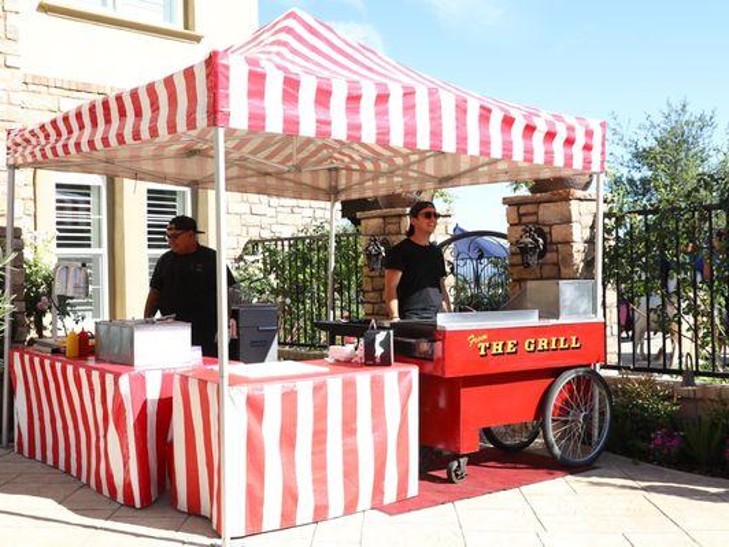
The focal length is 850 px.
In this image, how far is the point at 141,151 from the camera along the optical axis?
21.4 feet

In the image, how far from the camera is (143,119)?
4740 millimetres

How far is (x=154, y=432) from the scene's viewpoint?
5.00 m

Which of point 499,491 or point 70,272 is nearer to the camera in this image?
point 499,491

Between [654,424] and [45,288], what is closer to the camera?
[654,424]

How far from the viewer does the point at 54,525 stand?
4640 mm

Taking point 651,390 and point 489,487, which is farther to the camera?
point 651,390

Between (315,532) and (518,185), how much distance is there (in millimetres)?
16484

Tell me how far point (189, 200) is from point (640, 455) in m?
6.32

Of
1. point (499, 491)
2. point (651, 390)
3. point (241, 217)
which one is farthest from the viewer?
point (241, 217)

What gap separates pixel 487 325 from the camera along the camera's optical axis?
5438 millimetres

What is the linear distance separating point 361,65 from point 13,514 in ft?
11.3

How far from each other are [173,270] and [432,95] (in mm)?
2770

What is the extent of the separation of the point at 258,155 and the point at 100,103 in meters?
2.15

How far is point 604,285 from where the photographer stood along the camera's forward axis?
23.4ft

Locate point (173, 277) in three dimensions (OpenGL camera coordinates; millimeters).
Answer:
(-1511, -32, -6670)

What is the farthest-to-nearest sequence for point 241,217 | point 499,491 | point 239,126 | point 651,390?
point 241,217
point 651,390
point 499,491
point 239,126

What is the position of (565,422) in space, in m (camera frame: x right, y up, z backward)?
(1.47, -1.09, -6.21)

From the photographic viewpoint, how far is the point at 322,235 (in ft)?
32.6

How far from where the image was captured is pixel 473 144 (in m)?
5.21

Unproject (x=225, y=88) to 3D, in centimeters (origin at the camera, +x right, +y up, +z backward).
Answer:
(-68, 91, -414)

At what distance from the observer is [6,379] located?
21.9 feet

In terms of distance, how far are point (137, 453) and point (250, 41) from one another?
8.82 feet
